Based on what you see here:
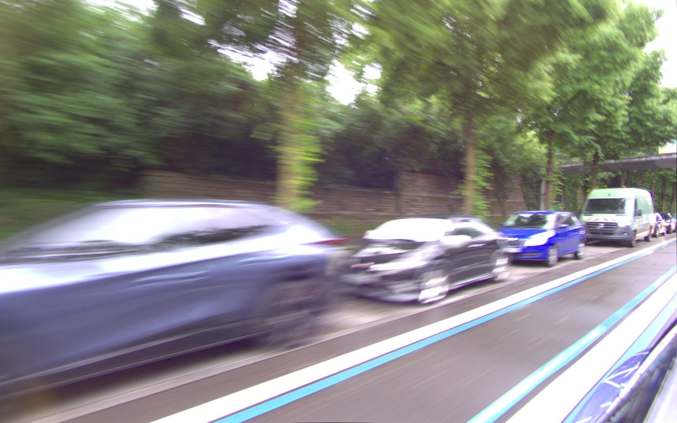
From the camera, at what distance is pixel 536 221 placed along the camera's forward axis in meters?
11.9

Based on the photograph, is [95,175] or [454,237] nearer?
[454,237]

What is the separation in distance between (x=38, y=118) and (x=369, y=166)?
49.0 ft

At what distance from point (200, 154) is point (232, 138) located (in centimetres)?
138

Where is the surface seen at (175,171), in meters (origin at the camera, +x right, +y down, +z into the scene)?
(-5.55, -1.22, 12.29)

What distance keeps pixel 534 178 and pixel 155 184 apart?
1189 inches

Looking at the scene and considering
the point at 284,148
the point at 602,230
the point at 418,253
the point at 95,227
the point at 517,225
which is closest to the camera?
the point at 95,227

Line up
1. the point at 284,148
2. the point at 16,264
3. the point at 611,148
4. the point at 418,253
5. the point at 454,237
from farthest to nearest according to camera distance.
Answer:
1. the point at 611,148
2. the point at 284,148
3. the point at 454,237
4. the point at 418,253
5. the point at 16,264

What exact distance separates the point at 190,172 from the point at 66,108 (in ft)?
12.0

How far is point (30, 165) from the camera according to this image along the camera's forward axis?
9.82 metres

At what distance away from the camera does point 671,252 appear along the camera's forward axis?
1237 centimetres

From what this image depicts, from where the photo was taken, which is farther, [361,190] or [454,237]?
[361,190]

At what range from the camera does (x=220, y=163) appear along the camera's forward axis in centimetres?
1243

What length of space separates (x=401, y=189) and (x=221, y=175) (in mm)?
9972

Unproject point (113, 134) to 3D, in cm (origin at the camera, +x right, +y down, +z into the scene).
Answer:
(-614, -196, 976)

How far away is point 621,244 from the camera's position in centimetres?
1518

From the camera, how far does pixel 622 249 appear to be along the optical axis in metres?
13.6

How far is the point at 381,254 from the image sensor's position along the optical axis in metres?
5.62

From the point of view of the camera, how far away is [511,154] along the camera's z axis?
83.4 ft

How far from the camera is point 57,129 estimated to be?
10.7m

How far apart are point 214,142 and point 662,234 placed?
81.1 ft

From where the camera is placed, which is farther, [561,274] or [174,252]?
[561,274]

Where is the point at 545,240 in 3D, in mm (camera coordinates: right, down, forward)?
(5632, 839, 9322)
